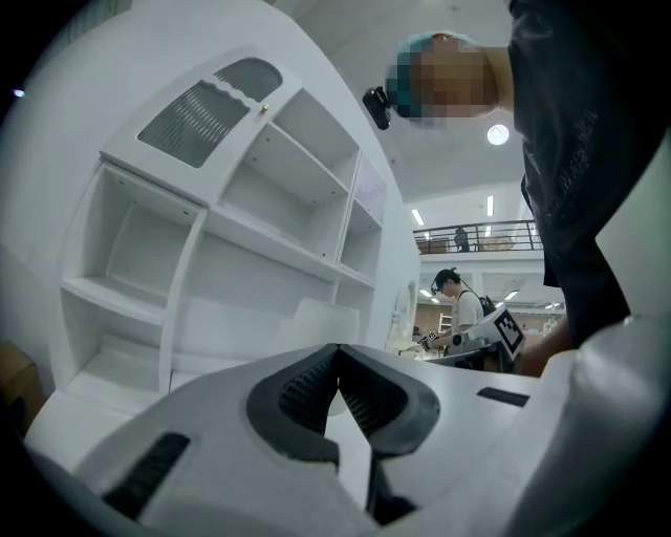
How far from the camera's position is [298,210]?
70.7 centimetres

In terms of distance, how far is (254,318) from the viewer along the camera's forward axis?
22.26 inches

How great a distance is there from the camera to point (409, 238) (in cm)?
193.5

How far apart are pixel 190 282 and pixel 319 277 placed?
0.553 metres

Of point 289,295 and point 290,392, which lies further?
point 289,295

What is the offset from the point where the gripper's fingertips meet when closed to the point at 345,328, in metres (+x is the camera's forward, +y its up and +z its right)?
(0.133, -0.047, 0.006)

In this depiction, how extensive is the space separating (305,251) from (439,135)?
5.656 meters

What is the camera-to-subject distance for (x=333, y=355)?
9.8 centimetres

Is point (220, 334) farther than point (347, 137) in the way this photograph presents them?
No

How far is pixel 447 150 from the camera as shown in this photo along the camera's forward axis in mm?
3700

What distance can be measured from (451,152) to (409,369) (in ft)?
20.572

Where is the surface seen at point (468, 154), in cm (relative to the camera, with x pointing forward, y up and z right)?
(339.7, 342.1, 402.2)

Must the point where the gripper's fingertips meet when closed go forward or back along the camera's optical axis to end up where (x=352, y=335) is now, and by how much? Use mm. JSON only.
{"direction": "forward", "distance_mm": 140}

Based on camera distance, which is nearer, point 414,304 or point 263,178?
point 263,178

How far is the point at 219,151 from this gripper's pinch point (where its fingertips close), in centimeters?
44.1

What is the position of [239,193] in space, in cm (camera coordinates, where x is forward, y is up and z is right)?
(51.4, 27.6, -36.6)

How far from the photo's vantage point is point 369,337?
1.160m

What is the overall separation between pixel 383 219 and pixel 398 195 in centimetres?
119.1

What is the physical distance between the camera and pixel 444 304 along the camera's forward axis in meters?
4.893

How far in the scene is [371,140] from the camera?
132.6cm

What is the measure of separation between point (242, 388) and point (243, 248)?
1.940ft

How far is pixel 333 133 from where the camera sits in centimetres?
62.9

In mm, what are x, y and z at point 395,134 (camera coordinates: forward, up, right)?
(3776, 3946, 1773)

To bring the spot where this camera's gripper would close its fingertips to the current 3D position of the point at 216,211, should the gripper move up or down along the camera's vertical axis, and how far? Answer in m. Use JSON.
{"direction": "up", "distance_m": 0.170}

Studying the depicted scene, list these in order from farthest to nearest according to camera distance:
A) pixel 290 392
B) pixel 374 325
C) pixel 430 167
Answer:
pixel 430 167
pixel 374 325
pixel 290 392

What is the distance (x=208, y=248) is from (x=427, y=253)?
5.171m

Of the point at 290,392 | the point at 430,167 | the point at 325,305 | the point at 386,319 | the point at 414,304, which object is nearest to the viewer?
the point at 290,392
